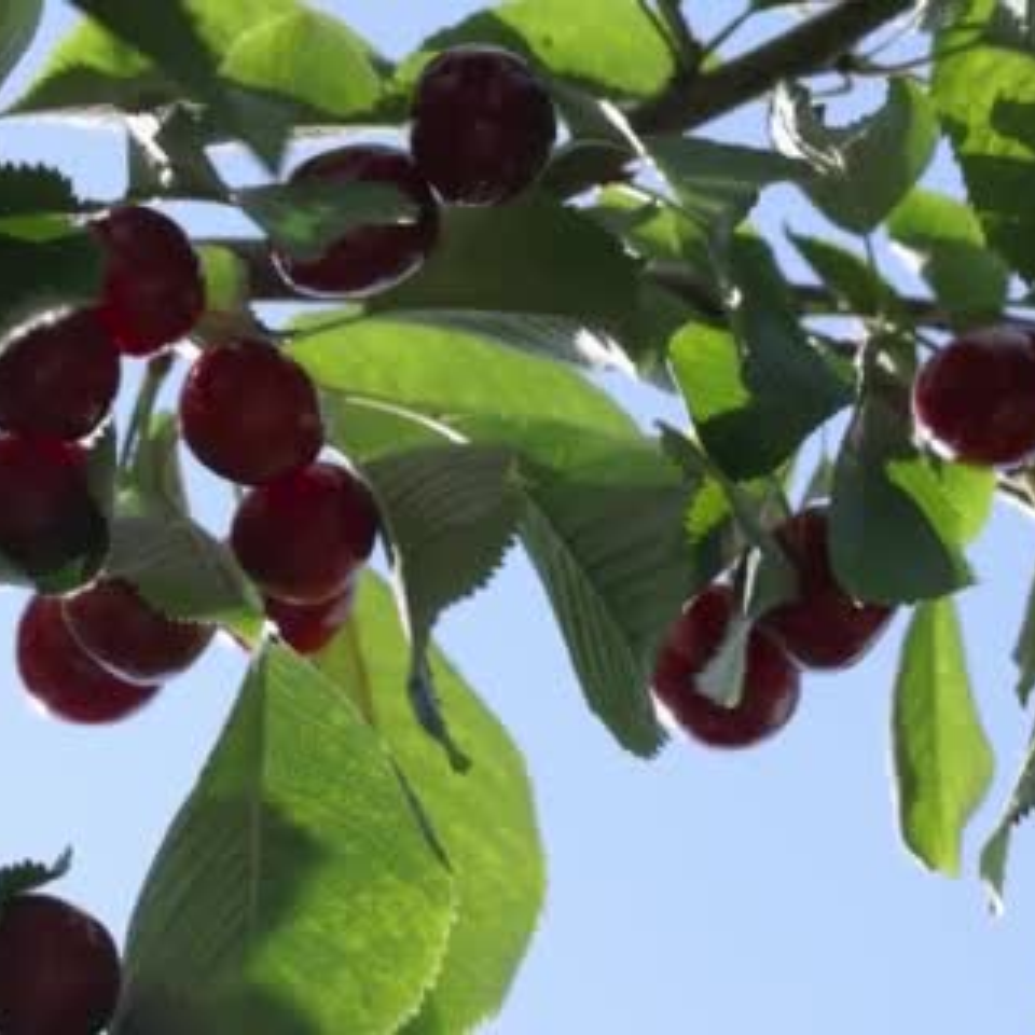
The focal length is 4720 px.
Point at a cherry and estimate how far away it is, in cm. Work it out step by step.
Position in the image: (367, 244)
Endpoints: (331, 295), (402, 153)
Size in the image = √((402 - 331)² + (295 - 153)²) = 159 px
Actual size ≈ 2.0 cm
Distance from the camera = focal length × actual size / size in the image = 4720 × 2.0 / 159 = 59.4 cm
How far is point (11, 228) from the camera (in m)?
0.521
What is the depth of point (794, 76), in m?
0.594
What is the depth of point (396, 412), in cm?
64.3
